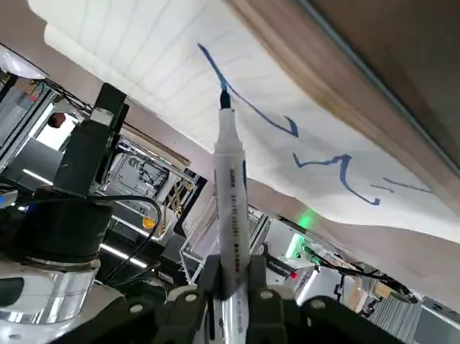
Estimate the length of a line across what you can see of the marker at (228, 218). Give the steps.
Actual size ≈ 1.2 cm
Opposite edges: (219, 219), (247, 217)
Size in pixels = √((247 - 219)² + (219 - 217)²) = 28 px
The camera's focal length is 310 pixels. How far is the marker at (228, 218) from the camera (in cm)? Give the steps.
Distance from the camera = focal length × actual size / size in pixels = 310 × 1.2 / 28 = 13.3 cm
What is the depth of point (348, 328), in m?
0.089
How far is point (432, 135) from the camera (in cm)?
9.1
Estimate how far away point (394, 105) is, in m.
0.084
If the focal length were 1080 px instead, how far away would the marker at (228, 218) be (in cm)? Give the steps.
Distance from the camera = focal length × actual size / size in pixels = 1080 × 1.2 / 28 = 46.3 cm
